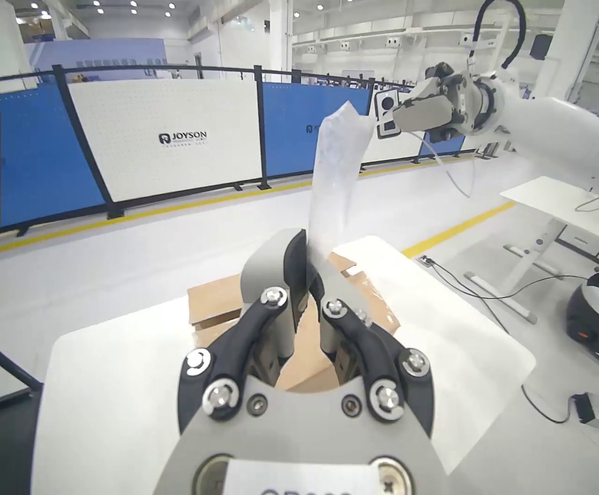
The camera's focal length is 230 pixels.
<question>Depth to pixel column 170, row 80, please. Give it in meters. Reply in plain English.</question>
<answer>1.69 metres, roughly.</answer>
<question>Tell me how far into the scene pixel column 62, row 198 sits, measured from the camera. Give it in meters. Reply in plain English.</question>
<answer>That's 1.72 metres.</answer>
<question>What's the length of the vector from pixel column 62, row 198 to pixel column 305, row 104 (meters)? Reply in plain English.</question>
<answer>Somewhere around 2.37 metres.</answer>
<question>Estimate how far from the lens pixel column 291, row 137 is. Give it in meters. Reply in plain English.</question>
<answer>The camera is 2.47 metres from pixel column 291, row 137.</answer>
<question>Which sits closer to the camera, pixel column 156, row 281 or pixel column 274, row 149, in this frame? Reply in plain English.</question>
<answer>It looks like pixel column 156, row 281 is nearer.</answer>
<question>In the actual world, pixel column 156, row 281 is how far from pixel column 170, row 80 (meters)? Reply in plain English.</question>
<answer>The distance is about 1.56 metres.</answer>
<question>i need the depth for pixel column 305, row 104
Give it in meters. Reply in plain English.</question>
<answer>About 2.34 metres.</answer>
